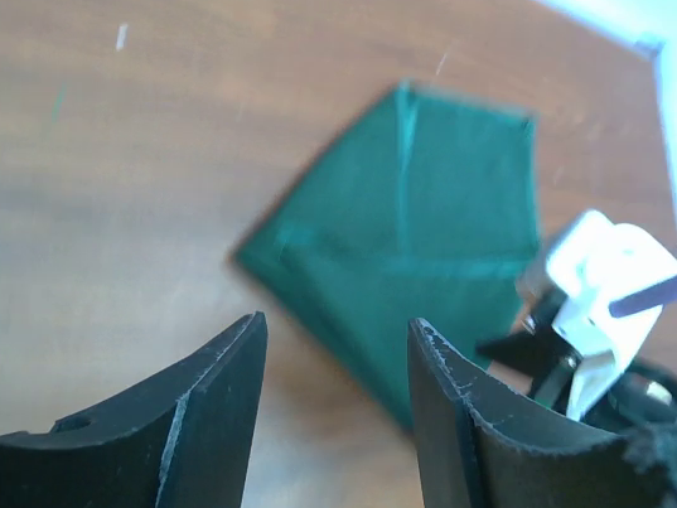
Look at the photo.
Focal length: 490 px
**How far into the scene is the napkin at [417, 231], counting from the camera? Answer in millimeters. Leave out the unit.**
420

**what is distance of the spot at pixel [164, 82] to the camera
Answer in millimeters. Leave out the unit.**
334

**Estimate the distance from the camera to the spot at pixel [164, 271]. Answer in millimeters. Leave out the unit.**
315

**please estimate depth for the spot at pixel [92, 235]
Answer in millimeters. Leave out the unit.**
298

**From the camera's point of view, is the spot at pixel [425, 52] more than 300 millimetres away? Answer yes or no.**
Yes

